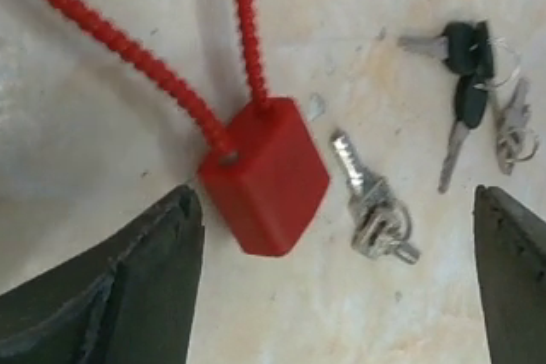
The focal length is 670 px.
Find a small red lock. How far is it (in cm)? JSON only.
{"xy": [268, 193], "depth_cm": 17.3}
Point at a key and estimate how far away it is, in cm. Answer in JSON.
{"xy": [470, 99], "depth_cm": 28.3}
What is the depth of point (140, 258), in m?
0.109
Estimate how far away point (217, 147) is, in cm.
16.8
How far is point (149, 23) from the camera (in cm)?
16.6
